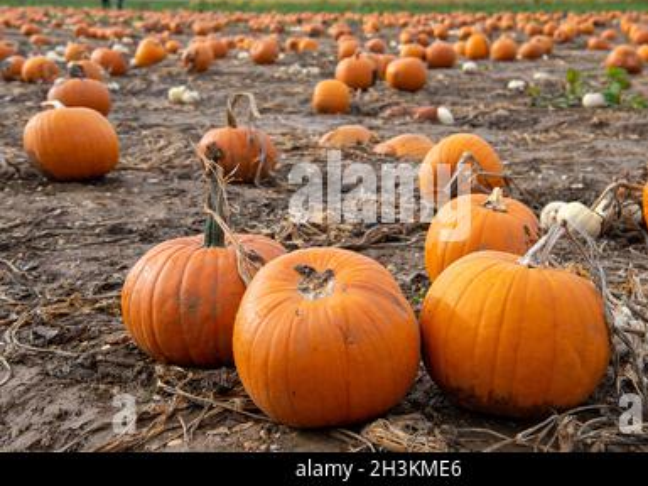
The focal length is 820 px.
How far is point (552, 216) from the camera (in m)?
4.547
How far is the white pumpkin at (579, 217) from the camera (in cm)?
438.3
